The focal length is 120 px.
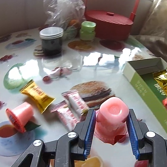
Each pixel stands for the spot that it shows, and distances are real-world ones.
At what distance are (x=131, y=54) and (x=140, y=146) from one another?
1.151 ft

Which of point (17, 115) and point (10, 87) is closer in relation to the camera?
point (17, 115)

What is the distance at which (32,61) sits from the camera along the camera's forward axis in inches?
11.85

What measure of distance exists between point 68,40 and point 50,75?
0.589 ft

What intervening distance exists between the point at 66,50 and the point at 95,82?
15.2cm

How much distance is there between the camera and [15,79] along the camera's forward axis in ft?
0.825

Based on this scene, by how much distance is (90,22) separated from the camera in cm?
37.1

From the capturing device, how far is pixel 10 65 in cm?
28.5

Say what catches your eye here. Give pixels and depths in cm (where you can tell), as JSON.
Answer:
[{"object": "gold packet", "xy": [37, 95], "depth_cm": 20.4}, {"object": "red lidded basket", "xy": [110, 24], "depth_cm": 37.5}, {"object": "pink jelly cup", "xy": [113, 116], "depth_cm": 9.8}, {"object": "box", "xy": [141, 86], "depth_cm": 23.0}, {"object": "dark jar", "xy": [51, 41], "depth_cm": 30.9}, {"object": "clear plastic bag", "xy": [63, 3]}]

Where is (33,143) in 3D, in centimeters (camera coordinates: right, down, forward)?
(-4.0, 4.3, 7.2)

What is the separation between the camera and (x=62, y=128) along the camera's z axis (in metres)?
0.185

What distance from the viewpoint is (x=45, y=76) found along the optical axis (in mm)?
264

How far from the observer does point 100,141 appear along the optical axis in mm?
172

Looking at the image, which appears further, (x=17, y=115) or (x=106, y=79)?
(x=106, y=79)

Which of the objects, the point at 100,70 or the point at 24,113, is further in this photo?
the point at 100,70

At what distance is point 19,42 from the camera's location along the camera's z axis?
372 mm

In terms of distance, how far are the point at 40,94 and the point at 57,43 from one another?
17.8 centimetres

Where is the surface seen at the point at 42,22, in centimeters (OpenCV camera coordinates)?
(-21.5, -28.8, 48.7)
